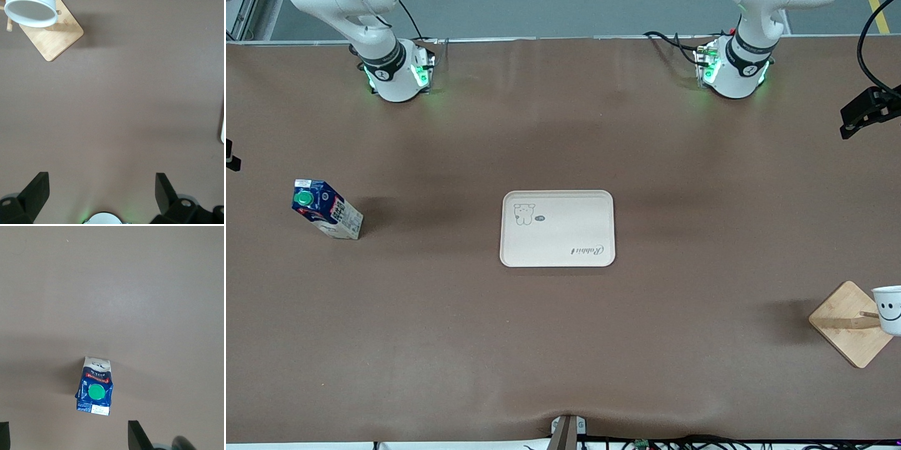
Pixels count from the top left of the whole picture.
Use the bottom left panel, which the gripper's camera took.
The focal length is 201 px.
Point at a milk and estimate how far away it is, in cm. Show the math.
Pixel: (94, 392)
Opposite edges: (80, 383), (112, 388)
Size in the image = sqrt((112 - 80)^2 + (388 - 383)^2) = 32 px
Real size: about 7.1 cm
Depth = focal length * real size / size in the image = 201 * 7.1 / 32 = 44.6 cm
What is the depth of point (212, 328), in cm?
58.5
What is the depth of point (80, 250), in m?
0.563
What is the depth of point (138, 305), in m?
0.582
